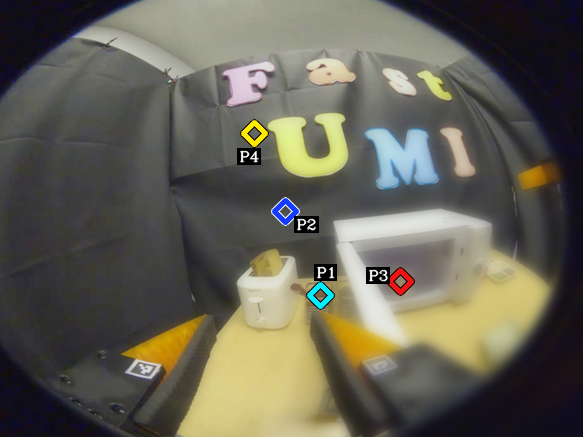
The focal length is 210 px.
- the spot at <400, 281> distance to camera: 57 cm
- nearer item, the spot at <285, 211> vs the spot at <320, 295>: the spot at <320, 295>
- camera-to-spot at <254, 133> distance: 88 cm
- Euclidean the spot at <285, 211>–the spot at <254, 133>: 45 cm
